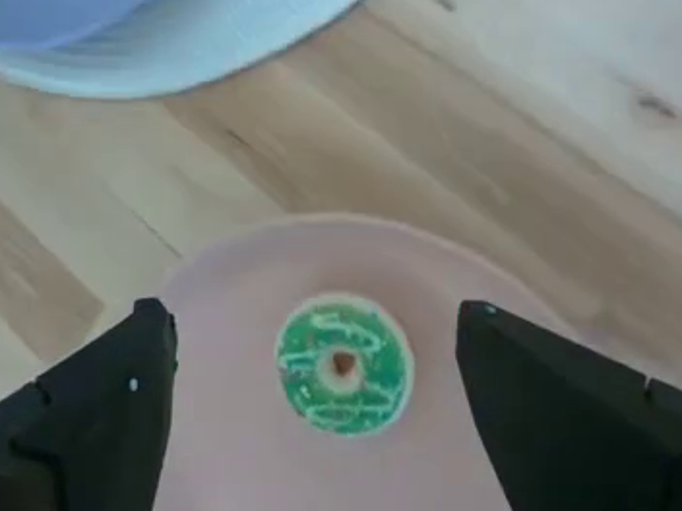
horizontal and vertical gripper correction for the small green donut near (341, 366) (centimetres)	1.8 right / 6.8 down
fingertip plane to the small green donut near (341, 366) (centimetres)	8.9
